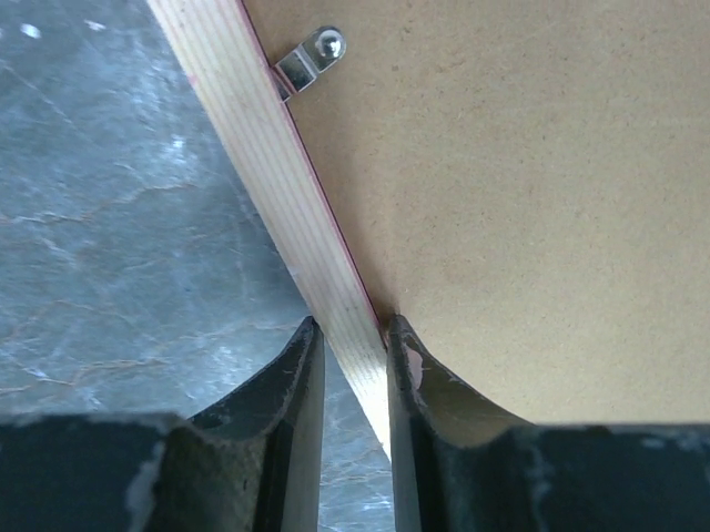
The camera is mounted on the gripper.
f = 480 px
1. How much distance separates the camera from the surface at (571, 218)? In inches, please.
5.8 inches.
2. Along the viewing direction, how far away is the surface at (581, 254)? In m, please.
0.155 metres.
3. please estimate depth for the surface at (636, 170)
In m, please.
0.142 metres.
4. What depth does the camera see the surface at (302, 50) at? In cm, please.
11.3 centimetres.
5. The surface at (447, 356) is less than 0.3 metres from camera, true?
Yes.
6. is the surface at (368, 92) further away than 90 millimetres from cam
Yes.
